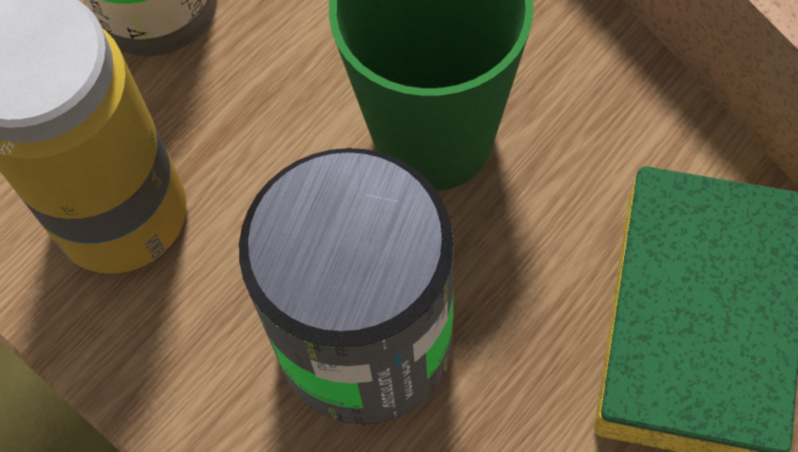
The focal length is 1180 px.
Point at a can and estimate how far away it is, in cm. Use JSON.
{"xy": [353, 282], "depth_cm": 39.5}
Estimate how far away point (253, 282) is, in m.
0.398
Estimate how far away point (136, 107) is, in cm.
44.1
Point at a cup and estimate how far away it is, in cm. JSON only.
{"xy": [433, 58], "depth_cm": 52.9}
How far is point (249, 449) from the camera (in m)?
0.485
